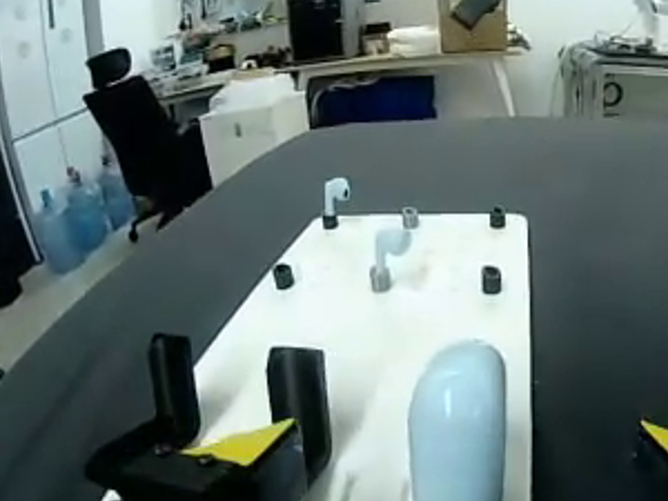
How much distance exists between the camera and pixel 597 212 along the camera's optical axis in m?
0.313

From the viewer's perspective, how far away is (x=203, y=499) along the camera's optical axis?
72 mm

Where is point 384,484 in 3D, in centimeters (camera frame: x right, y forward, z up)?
(1.3, 14.7, -8.0)

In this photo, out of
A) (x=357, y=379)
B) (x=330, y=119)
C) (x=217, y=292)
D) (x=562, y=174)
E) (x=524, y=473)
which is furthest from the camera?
(x=330, y=119)

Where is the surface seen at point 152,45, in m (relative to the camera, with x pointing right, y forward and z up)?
(-1.622, 3.479, 1.644)

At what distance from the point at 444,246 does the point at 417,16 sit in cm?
272.9

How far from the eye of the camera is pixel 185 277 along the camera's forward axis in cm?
33.8

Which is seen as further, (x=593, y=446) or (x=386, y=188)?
(x=386, y=188)

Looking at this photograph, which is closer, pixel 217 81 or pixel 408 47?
pixel 408 47

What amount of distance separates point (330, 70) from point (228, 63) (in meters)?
1.034

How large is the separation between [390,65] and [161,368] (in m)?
2.522

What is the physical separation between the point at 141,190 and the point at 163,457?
2693mm

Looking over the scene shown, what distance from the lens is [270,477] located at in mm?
95

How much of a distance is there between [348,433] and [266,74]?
2545 mm

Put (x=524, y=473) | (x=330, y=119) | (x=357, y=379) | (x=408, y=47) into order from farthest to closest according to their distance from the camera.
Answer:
(x=330, y=119), (x=408, y=47), (x=357, y=379), (x=524, y=473)

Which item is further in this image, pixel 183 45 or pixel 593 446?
pixel 183 45

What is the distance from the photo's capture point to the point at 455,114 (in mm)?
2999

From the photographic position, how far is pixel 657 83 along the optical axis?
233.0 centimetres

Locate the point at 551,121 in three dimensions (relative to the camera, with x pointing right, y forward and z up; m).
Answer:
(0.292, 0.582, 0.183)

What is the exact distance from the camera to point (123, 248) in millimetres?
2650

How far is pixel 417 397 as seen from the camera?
0.357 ft

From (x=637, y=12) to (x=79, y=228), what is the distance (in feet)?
11.967

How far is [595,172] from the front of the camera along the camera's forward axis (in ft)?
1.279
